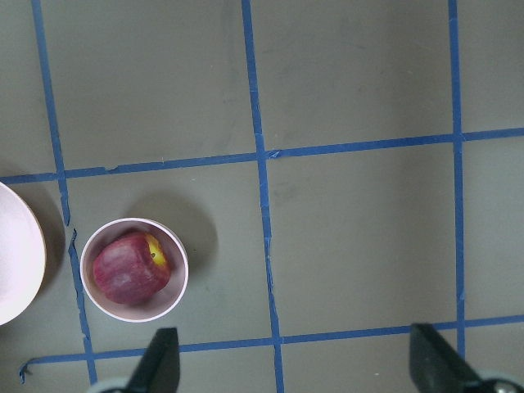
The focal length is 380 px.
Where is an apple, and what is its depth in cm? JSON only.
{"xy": [132, 268], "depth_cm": 40.6}
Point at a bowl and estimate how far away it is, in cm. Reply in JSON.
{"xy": [181, 288], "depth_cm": 43.9}
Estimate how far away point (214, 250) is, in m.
0.471
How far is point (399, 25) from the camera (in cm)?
43.3
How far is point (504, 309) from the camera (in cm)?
48.1
